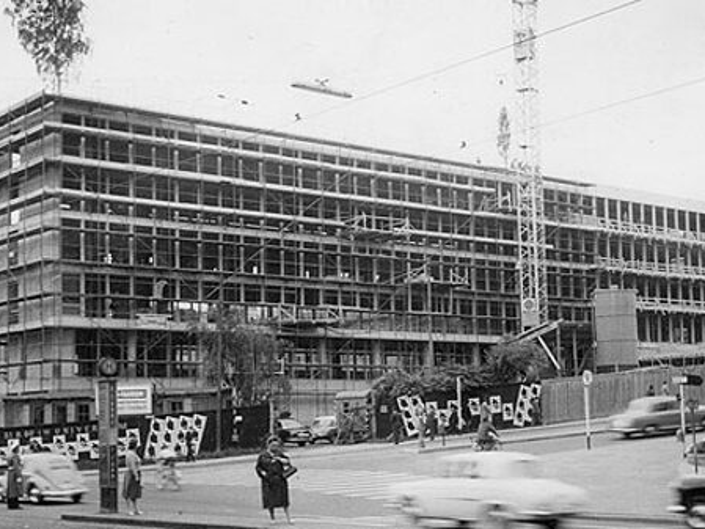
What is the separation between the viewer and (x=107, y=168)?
240 ft

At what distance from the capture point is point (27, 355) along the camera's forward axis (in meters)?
71.9

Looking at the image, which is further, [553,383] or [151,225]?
[151,225]

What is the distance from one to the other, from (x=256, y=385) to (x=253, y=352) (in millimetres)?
1811

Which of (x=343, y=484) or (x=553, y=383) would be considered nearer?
(x=343, y=484)

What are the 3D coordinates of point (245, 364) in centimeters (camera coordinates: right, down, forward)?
(-559, 526, 6413)

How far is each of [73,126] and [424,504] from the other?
55939 millimetres

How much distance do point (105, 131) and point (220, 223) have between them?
32.5 feet

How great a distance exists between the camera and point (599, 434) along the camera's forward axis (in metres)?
45.0

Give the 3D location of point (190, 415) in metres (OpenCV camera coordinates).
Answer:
(-7.18, 6.69, 54.33)

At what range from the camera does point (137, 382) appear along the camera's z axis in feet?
231

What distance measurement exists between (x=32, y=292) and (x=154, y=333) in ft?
25.1

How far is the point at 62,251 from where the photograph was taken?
7113cm

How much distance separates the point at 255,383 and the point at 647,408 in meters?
27.6

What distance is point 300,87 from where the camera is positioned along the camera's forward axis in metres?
56.4

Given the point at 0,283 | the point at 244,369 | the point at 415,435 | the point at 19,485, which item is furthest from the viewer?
the point at 0,283

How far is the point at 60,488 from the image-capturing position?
106 ft

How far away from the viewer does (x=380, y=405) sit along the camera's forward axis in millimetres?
55173

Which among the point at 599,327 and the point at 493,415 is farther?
the point at 599,327

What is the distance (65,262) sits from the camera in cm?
7089

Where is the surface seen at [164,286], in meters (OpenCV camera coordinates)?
(-11.62, 1.36, 75.50)

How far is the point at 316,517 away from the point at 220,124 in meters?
56.5

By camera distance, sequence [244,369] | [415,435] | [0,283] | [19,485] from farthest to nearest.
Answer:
[0,283]
[244,369]
[415,435]
[19,485]
